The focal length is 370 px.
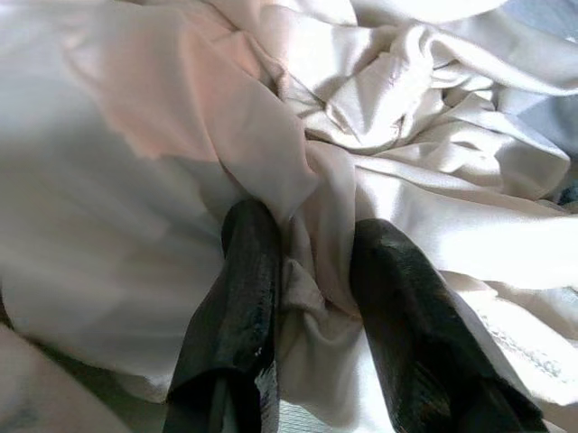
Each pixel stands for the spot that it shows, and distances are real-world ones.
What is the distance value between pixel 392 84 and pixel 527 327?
7.4 centimetres

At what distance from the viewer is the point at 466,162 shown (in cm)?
11.6

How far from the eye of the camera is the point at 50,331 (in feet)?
0.29

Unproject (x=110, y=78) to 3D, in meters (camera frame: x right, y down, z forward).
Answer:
(-0.048, -0.036, 0.099)

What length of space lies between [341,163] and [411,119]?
0.04 meters

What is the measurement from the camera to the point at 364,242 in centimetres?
8.4

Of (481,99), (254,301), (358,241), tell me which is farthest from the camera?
(481,99)

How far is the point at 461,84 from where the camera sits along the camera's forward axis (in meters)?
0.12

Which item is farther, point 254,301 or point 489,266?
point 489,266

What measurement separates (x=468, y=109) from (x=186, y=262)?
0.10 meters

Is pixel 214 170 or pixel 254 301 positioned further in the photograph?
pixel 214 170

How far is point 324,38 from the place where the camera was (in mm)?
109

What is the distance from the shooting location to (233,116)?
10.0 cm

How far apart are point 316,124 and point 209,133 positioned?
0.100ft

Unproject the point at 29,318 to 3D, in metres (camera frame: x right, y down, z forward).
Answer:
(-0.064, 0.026, 0.090)

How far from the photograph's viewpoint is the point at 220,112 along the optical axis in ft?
0.33

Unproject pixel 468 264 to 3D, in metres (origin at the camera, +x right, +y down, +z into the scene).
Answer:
(0.047, 0.014, 0.096)

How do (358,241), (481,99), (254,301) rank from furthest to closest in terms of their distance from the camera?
(481,99) > (358,241) > (254,301)

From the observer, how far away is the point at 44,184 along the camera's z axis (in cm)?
9.7

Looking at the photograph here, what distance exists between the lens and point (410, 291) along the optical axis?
6.5 centimetres

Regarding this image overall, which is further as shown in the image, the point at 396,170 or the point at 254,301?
the point at 396,170

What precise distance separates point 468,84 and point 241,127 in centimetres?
7.9
